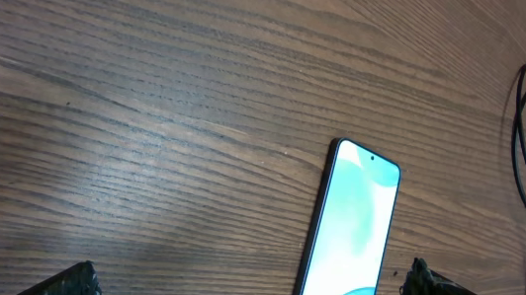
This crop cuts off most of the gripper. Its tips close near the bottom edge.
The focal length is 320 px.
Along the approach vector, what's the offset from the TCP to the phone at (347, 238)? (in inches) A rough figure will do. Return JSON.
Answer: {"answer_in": 5}
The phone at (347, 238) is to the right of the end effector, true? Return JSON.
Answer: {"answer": true}
